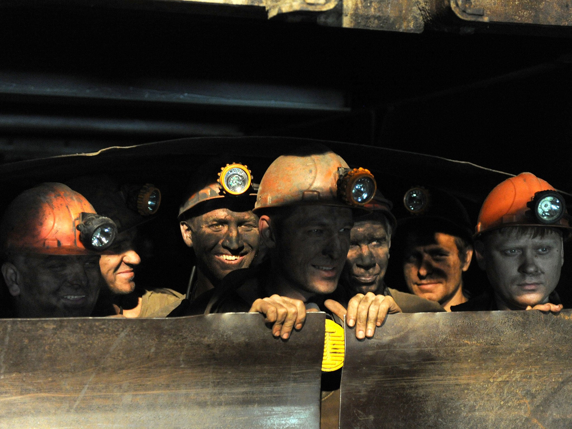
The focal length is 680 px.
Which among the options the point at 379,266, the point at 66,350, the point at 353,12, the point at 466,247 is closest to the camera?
the point at 66,350

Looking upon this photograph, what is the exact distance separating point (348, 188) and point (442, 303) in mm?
1623

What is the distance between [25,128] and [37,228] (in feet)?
10.2

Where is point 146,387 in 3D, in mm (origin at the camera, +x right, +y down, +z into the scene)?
(-439, 545, 2135)

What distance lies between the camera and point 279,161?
2.88 m

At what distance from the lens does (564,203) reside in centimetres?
291

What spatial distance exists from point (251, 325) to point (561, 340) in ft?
3.92

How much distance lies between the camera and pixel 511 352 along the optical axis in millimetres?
2471

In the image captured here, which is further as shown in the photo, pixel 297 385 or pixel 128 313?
pixel 128 313

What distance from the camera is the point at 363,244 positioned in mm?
3531

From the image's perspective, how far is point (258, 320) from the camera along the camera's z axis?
221cm

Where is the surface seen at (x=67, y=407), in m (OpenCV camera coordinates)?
(-0.67, 0.59, 2.08)

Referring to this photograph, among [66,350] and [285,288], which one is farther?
[285,288]

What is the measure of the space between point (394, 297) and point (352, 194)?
0.98m

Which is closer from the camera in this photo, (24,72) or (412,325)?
(412,325)

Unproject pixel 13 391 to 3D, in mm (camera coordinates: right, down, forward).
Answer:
(-817, 532, 2031)

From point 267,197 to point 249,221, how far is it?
0.86 m

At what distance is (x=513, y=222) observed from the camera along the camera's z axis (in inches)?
118

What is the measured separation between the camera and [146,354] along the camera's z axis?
2117mm

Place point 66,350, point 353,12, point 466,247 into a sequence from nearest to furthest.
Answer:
1. point 66,350
2. point 353,12
3. point 466,247

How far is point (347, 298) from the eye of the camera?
3094mm

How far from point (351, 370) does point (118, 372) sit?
2.55 ft

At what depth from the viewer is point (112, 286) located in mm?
3654
